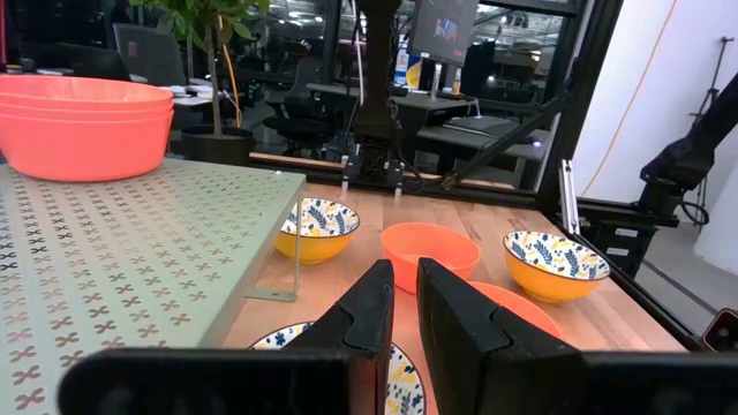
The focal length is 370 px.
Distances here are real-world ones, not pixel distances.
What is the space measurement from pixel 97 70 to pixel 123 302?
171.8cm

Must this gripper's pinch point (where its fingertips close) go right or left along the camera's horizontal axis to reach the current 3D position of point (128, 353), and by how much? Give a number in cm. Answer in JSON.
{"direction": "left", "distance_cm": 3.3}

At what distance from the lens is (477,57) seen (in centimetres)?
311.9

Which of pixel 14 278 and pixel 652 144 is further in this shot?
pixel 652 144

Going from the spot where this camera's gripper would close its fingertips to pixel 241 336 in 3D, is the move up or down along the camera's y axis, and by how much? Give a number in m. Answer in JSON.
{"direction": "down", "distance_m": 0.094}

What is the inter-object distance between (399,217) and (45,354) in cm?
54.9

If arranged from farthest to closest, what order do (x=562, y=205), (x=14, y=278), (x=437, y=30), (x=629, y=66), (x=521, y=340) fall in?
(x=629, y=66) → (x=437, y=30) → (x=562, y=205) → (x=14, y=278) → (x=521, y=340)

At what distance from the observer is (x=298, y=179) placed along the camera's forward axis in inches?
12.76

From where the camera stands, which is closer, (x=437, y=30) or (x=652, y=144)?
(x=437, y=30)

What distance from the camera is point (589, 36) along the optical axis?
0.633 metres

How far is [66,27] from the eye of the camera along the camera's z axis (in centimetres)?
234.5

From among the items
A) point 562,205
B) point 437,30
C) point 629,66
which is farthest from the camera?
point 629,66

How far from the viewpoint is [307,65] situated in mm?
2708

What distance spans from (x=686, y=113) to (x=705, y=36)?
0.462 m

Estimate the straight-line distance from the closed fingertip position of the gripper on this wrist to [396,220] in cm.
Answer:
52.6

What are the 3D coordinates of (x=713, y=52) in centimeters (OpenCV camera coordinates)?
(213.2, -99.4, 231.4)

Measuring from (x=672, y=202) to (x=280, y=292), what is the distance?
0.719 meters

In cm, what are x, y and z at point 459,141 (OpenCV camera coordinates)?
(26.3, -21.1, 112.5)

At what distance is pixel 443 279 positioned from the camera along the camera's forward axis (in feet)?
0.295

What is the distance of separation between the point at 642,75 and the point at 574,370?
2.983m

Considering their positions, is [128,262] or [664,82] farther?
[664,82]

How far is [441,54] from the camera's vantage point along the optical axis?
1.272 metres

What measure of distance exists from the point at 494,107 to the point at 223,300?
343.1 cm

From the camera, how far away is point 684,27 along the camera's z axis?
225.1cm

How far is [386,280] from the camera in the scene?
0.089 metres

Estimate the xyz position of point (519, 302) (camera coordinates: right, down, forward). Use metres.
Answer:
(0.141, 0.088, 0.357)

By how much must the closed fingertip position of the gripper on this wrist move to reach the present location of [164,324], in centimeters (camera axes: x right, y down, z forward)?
(-9.0, 2.5, 3.4)
